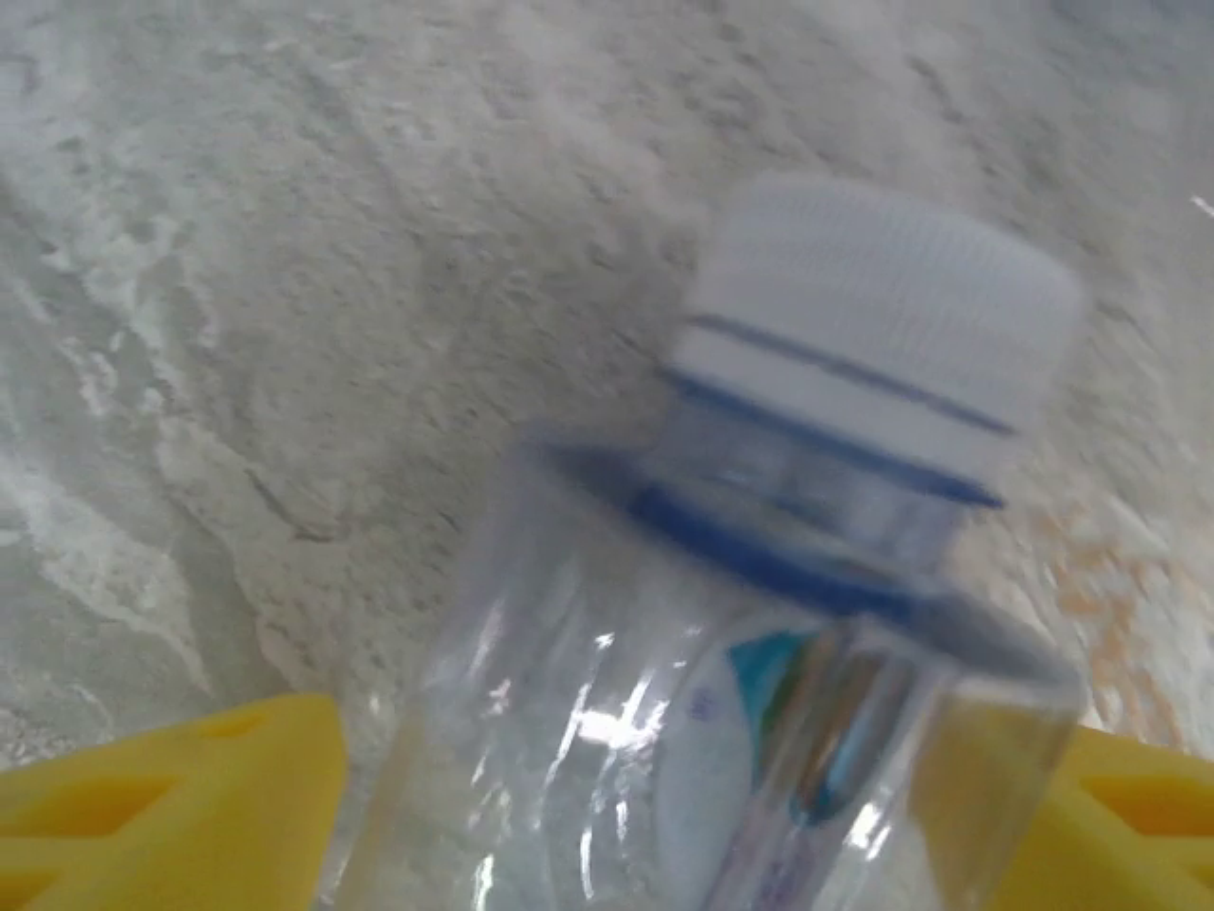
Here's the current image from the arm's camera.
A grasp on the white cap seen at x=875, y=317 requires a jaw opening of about 3.2 cm.
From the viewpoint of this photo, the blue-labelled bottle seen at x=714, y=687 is 8.3 cm away.
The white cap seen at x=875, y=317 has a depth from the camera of 9.0 cm.
